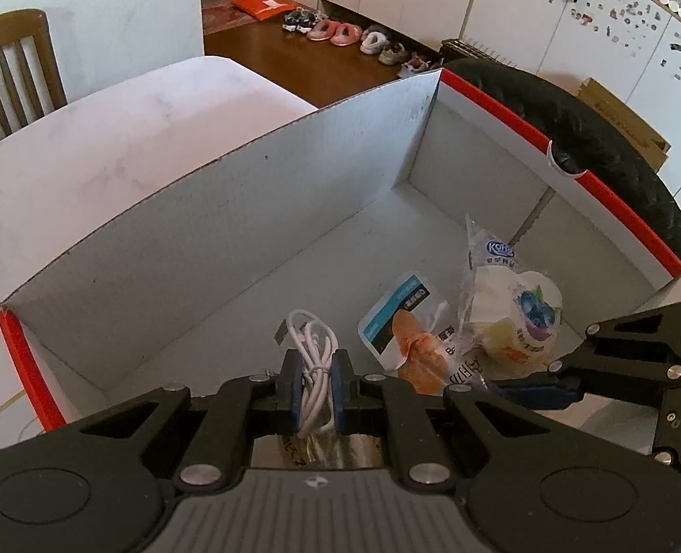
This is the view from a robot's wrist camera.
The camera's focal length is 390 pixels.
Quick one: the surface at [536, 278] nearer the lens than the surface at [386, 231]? Yes.
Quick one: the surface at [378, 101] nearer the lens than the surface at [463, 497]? No.
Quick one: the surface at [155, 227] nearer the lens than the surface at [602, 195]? Yes.
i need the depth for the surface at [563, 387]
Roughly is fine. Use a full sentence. The surface at [563, 387] lies at roughly 15 centimeters from the camera.
